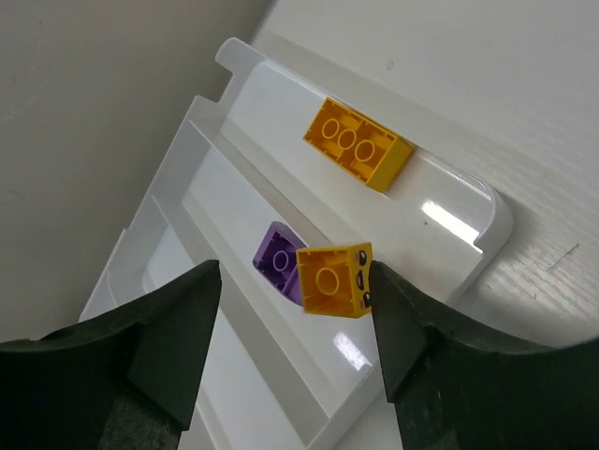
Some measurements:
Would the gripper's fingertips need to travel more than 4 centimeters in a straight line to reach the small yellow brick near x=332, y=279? no
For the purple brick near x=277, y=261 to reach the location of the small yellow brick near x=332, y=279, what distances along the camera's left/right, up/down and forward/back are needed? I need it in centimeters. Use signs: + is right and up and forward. (3.1, -0.1, -7.2)
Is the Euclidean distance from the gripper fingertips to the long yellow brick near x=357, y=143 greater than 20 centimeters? no
